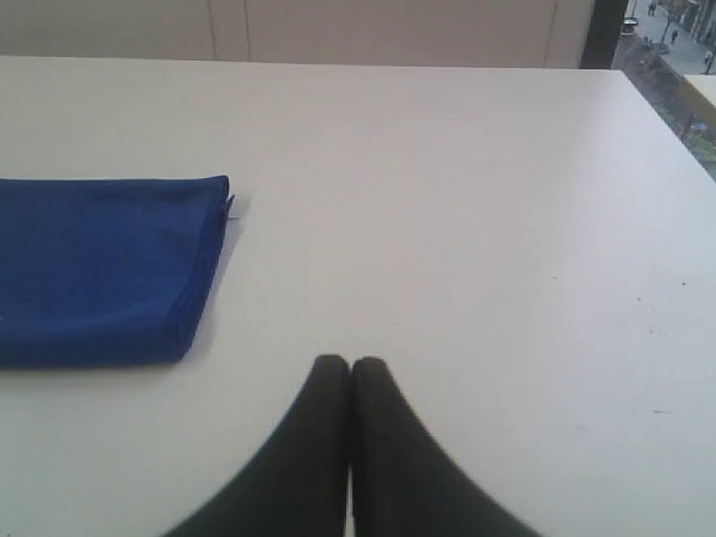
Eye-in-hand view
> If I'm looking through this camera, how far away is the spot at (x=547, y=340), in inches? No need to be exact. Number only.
14
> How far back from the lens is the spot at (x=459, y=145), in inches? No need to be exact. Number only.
21
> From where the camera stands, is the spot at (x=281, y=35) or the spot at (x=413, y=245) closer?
spot at (x=413, y=245)
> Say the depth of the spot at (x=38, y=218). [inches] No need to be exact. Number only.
16
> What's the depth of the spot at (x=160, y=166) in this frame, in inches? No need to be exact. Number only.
20
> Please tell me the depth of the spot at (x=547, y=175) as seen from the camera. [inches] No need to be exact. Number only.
20
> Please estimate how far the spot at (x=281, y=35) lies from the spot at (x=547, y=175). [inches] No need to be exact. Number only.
19
